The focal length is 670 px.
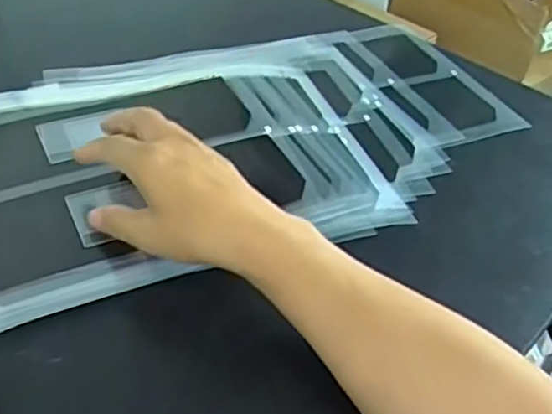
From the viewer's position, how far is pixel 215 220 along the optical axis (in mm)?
372

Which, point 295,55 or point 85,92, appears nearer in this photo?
point 85,92

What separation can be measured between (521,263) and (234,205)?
22.3cm

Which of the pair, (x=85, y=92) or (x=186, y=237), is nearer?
(x=186, y=237)

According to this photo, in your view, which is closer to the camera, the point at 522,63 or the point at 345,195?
the point at 345,195

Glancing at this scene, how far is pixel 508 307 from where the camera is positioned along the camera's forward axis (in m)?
0.44

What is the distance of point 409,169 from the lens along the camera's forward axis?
0.54m

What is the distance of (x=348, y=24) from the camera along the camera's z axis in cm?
75.8

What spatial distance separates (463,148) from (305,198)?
167 millimetres

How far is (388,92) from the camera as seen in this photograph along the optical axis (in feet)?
2.06

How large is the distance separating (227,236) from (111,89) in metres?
0.25

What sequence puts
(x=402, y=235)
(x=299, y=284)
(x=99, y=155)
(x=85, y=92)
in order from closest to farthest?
(x=299, y=284)
(x=99, y=155)
(x=402, y=235)
(x=85, y=92)

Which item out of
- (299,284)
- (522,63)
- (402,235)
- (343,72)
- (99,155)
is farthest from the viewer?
(522,63)

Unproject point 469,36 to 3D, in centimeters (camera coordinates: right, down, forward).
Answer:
(43.7, -38.5, 150.4)

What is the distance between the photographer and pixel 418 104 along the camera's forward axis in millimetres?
619

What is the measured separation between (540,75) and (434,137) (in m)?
1.06

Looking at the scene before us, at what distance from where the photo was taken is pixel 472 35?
4.915 feet

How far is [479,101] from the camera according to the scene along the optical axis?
0.64 m

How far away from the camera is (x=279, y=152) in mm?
517

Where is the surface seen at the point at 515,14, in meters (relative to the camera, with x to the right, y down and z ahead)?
(0.508, -0.408, 1.410)

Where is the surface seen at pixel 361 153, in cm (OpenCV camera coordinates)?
(6.9, -4.3, 54.3)

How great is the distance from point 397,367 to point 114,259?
0.20 meters

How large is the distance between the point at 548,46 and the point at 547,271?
1.16 m
